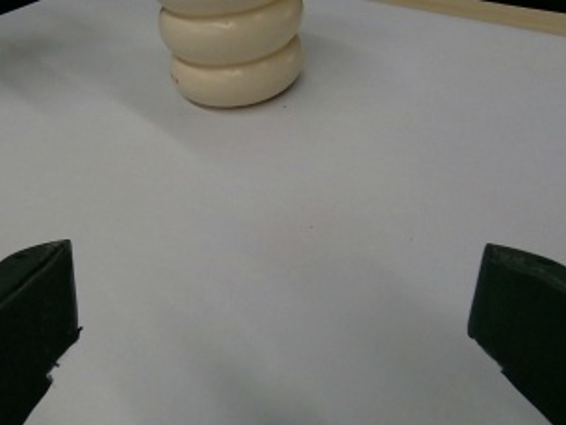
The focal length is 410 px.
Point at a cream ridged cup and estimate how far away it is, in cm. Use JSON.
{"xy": [231, 38], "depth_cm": 25.4}
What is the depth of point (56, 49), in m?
0.425
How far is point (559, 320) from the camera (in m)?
0.064
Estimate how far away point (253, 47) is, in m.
0.260
